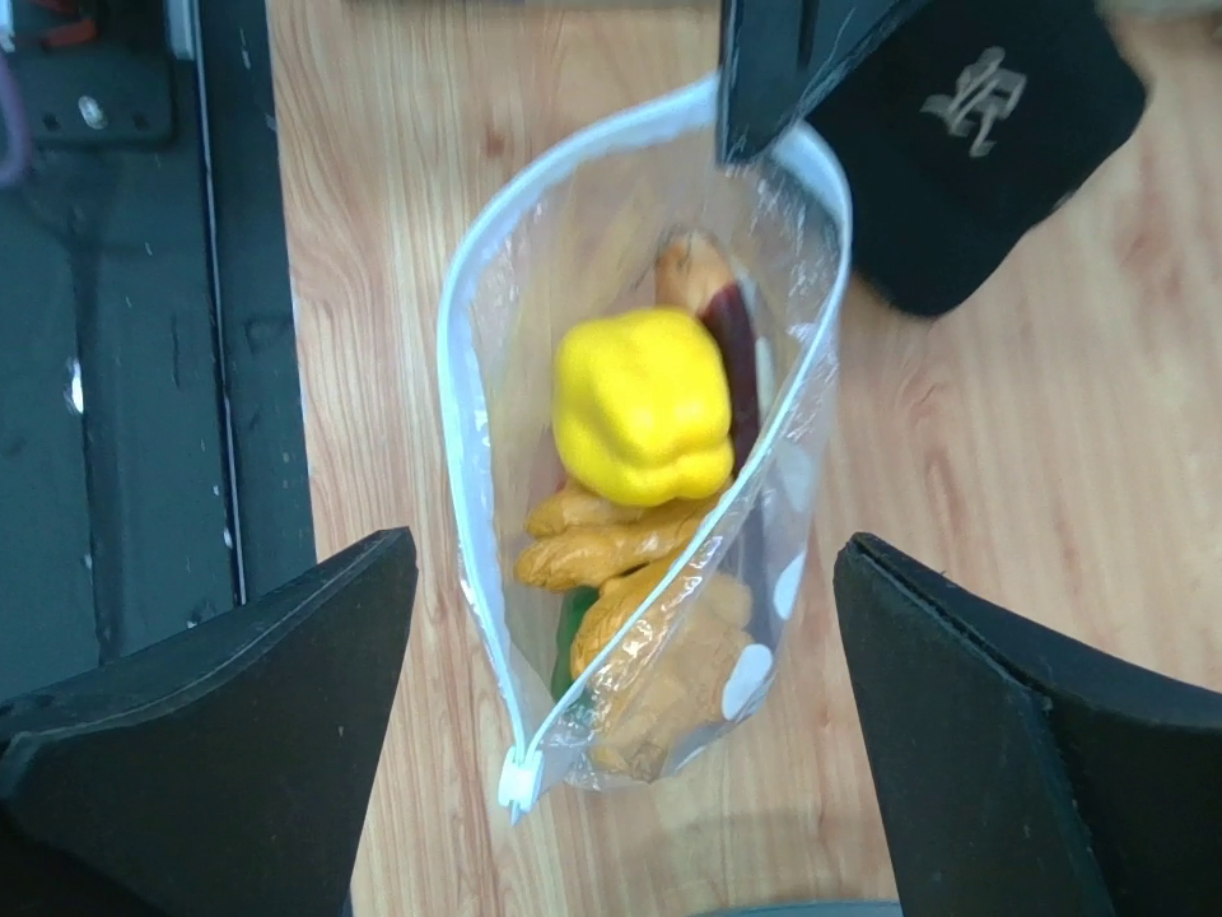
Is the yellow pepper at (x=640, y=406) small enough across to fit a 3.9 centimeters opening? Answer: No.
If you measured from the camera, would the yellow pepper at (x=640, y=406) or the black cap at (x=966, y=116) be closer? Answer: The yellow pepper.
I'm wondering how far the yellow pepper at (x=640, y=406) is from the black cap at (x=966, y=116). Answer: Around 30.1 centimeters.
